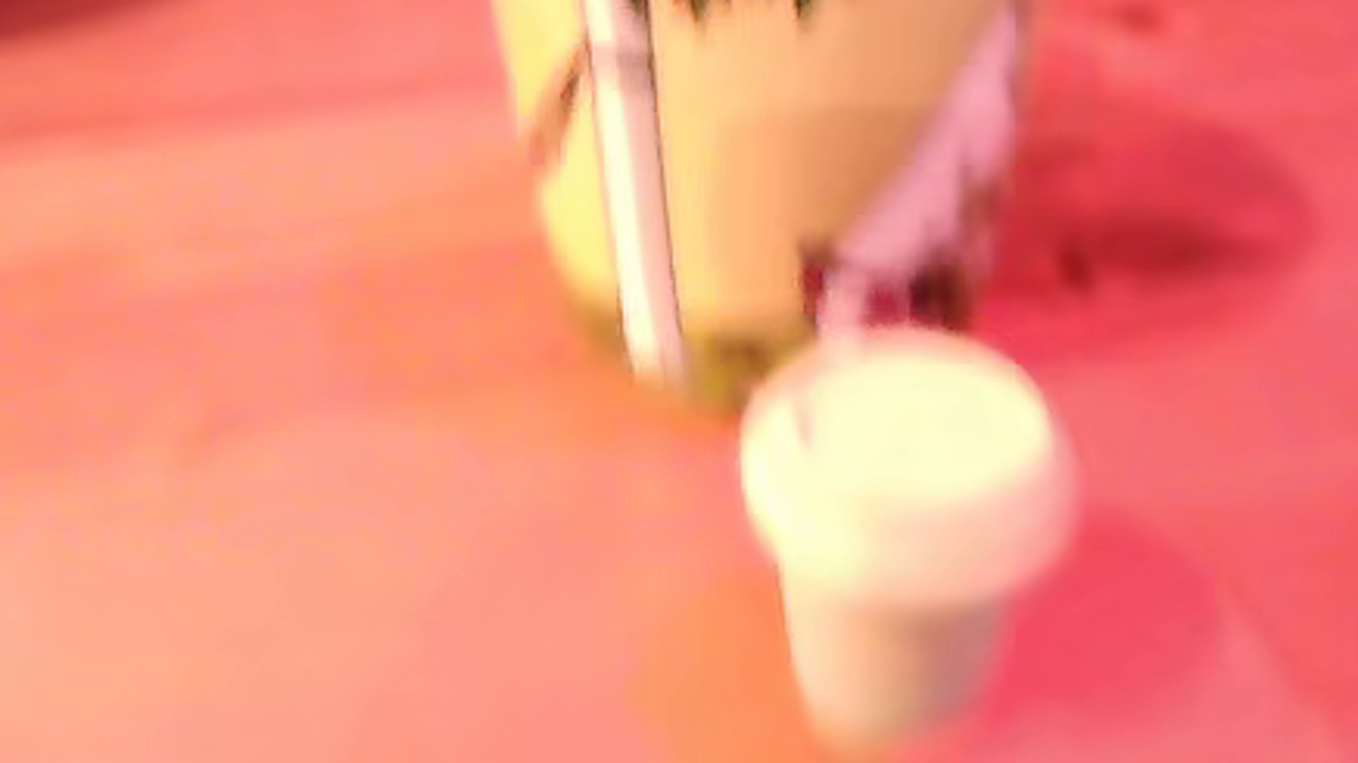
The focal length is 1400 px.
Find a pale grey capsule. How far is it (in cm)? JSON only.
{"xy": [907, 524], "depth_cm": 14.4}
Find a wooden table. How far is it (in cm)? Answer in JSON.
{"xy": [197, 546], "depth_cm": 19.3}
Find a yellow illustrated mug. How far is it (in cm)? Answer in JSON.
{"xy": [773, 32], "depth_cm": 16.6}
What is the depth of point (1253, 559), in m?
0.20
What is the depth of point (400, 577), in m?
0.19
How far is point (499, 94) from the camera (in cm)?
28.0
